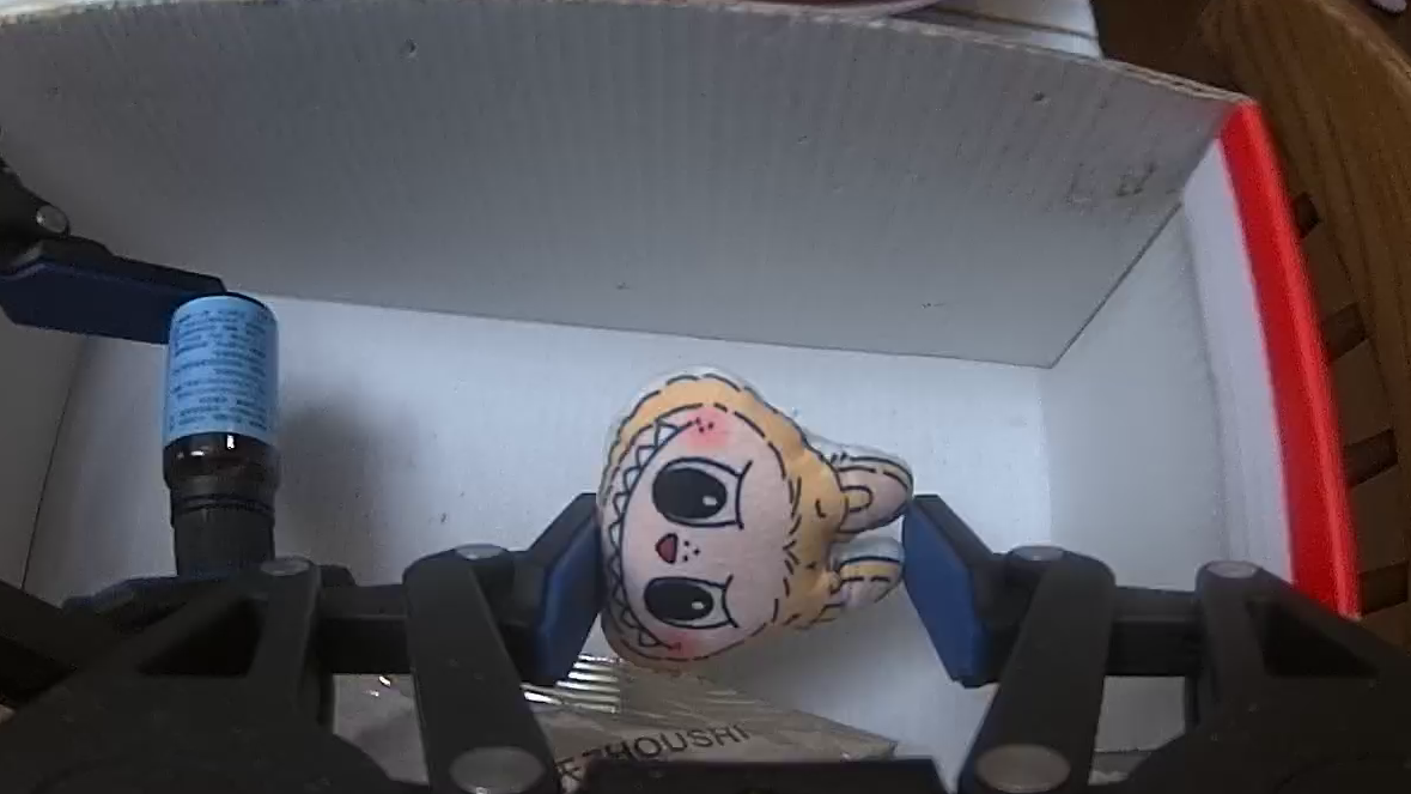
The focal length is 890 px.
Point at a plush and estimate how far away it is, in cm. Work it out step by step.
Location: (735, 543)
Edges: (751, 387), (761, 638)
Apparent size = sqrt((761 - 751)^2 + (638 - 387)^2) = 251 px
Actual size: about 3.8 cm
Depth = focal length * actual size / apparent size = 890 * 3.8 / 251 = 13.5 cm
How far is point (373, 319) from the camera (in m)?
0.219
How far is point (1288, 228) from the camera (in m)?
0.122
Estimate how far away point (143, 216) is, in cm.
18.6
